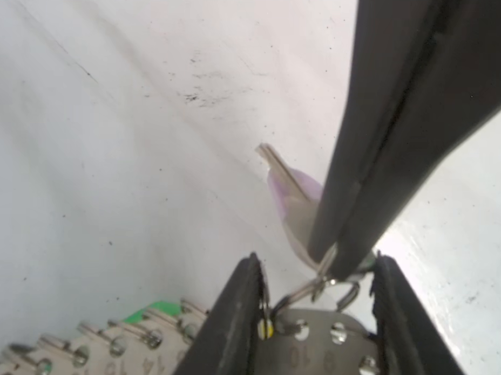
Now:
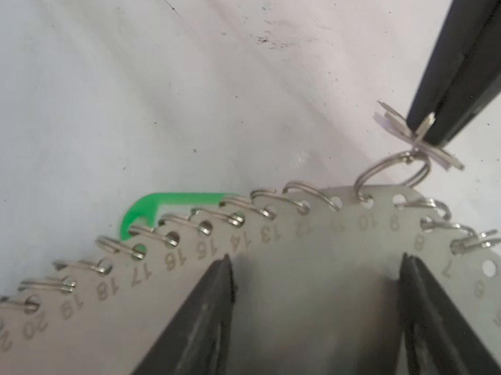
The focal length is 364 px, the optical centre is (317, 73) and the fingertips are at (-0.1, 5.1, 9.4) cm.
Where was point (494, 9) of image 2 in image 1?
[387, 132]
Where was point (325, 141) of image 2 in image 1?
[261, 208]
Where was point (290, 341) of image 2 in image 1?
out of view
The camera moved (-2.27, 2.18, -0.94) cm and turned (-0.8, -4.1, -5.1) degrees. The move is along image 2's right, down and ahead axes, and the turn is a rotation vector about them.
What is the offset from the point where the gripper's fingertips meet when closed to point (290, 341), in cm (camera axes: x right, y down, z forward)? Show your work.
Same point in image 1: out of view, so can't triangulate
Estimated depth ≈ 8.8 cm
Right of the camera ≈ -0.7 cm
Down from the camera ≈ 6.0 cm
Offset = (right, down, depth) - fingertips = (-0.7, 6.0, 8.8) - (-0.1, 5.1, 9.4) = (-0.6, 0.9, -0.6) cm
Between the fingers? yes
